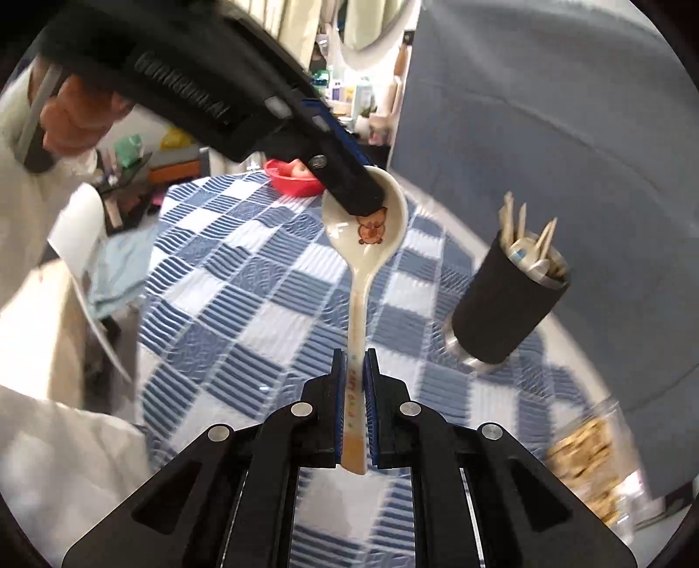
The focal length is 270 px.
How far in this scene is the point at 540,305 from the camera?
23.1 cm

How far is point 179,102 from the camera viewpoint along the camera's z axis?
35mm

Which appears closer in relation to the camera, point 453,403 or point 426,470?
point 426,470

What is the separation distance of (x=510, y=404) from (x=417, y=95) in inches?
29.52

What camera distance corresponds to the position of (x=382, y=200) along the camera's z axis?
115 mm

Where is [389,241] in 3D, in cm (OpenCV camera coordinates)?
(1.8, -2.2, 12.0)

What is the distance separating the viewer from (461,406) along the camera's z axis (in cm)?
28.0

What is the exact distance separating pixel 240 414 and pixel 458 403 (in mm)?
249

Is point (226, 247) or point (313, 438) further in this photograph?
point (226, 247)

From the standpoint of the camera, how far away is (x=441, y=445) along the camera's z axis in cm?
6.1

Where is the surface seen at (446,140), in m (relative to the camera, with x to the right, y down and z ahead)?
(0.239, -0.364, 0.551)

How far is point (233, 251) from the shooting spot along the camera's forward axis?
41.7 cm

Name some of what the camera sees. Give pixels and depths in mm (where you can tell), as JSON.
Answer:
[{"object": "cream ceramic spoon", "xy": [363, 271], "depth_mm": 124}, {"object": "sleeve", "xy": [53, 459]}]

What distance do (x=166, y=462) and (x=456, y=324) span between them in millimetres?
383

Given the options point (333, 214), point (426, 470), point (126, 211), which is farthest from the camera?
point (126, 211)

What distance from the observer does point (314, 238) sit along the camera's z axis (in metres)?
0.471

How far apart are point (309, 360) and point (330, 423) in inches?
9.23

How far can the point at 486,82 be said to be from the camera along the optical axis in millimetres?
383
